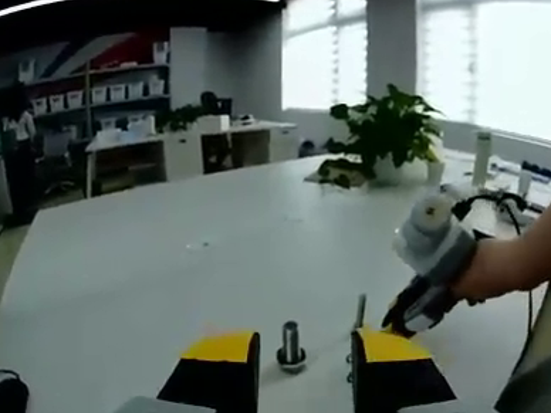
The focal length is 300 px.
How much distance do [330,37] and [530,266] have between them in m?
3.858

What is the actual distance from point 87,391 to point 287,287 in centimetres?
35.5

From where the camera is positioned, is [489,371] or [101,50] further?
[101,50]

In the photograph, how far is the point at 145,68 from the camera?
455.9cm

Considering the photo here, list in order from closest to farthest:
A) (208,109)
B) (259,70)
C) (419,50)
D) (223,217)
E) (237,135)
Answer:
(223,217)
(419,50)
(208,109)
(237,135)
(259,70)

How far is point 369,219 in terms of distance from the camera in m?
0.746

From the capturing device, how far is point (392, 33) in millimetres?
2393

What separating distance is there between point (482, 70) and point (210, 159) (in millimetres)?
3543

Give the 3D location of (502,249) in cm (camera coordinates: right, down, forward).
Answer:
(21.3, 4.2, 22.3)

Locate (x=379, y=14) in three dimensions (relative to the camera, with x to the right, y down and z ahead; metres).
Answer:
(1.017, -1.947, 2.456)

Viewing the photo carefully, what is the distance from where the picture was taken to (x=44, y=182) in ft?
11.551

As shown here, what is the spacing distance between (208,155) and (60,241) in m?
3.630

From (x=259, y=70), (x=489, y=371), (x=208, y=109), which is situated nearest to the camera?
(x=489, y=371)

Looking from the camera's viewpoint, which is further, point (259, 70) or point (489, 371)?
point (259, 70)

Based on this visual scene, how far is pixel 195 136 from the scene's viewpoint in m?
3.021

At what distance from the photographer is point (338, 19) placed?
3140 millimetres

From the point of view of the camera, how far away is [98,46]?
160.26 inches

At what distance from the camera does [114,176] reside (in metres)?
3.974

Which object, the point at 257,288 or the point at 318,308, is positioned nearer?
the point at 318,308

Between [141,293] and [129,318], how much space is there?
0.227ft

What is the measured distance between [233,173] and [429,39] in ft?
7.554

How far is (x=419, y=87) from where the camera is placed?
7.719 feet

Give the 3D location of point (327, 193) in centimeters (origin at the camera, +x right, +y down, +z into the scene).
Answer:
(16.6, -4.1, 95.3)
